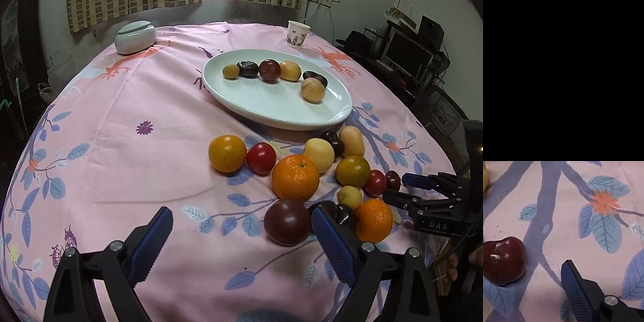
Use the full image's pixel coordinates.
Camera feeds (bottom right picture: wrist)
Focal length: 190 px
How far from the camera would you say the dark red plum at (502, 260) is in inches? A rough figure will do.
4 inches
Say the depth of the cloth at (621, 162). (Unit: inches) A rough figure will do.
8 inches
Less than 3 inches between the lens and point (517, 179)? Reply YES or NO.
NO
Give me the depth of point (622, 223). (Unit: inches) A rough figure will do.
6 inches
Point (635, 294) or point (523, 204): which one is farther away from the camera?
point (523, 204)
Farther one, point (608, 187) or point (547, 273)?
point (608, 187)
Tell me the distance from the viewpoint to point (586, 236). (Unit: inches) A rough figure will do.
6 inches
